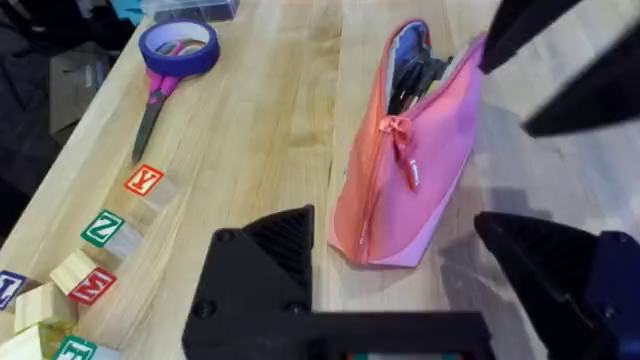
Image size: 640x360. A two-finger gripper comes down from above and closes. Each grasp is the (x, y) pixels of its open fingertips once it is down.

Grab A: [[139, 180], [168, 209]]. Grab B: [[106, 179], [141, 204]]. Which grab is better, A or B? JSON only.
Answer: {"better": "A", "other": "finger_hits_object"}

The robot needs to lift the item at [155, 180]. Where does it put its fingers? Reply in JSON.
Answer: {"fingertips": [[124, 213], [172, 167]]}

